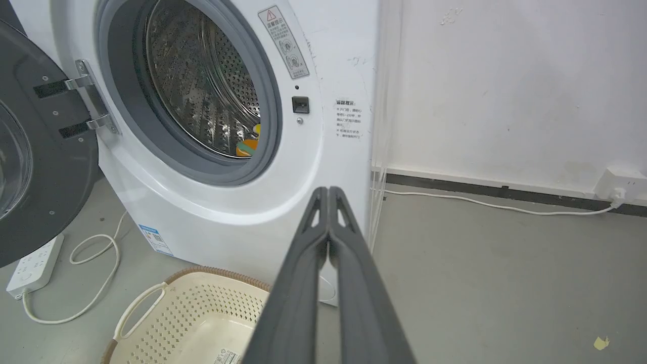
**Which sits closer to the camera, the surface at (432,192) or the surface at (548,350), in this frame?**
surface at (548,350)

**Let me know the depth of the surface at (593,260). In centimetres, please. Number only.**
62.2

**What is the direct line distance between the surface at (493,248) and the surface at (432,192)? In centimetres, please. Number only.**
26.8

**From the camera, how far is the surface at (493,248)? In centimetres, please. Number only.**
68.9

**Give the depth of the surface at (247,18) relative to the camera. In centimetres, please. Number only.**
28.6

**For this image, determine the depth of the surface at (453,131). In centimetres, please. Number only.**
77.4

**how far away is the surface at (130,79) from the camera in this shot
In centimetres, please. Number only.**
44.0

